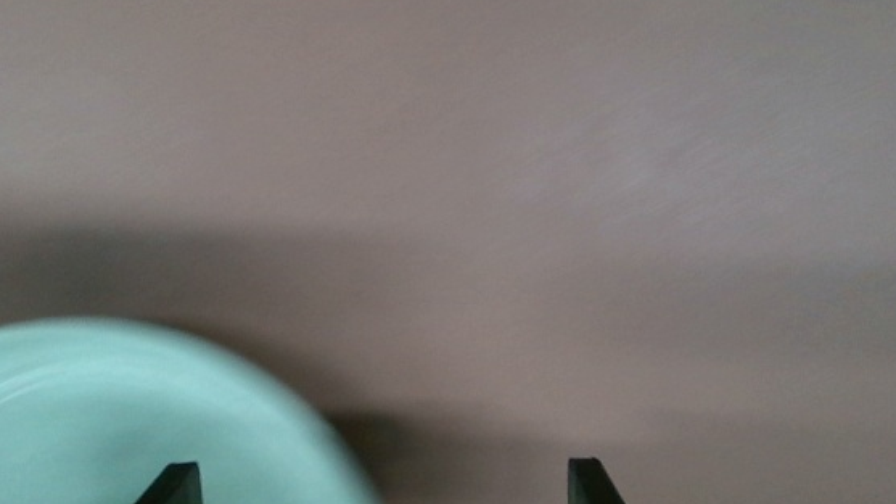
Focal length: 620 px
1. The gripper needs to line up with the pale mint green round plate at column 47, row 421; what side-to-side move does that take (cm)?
left: 12
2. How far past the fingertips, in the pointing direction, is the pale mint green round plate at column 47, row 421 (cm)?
4
